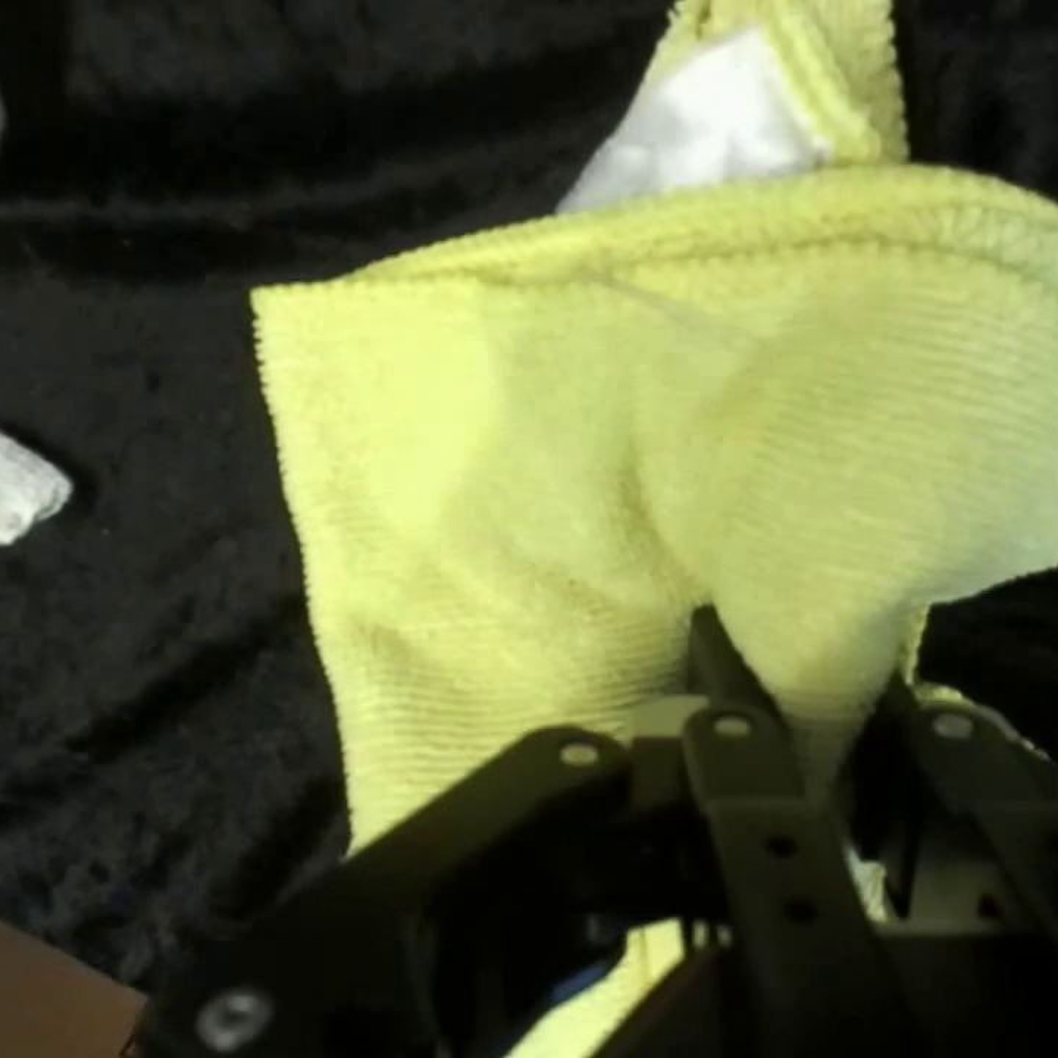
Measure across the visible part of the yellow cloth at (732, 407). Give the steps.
Actual size ≈ 12.8 cm
Edges: (329, 679), (1041, 200)
Size in the image = √((1041 - 329)² + (679 - 200)²) = 858 px
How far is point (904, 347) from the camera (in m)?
0.132
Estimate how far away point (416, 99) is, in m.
0.166
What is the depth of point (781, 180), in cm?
14.3
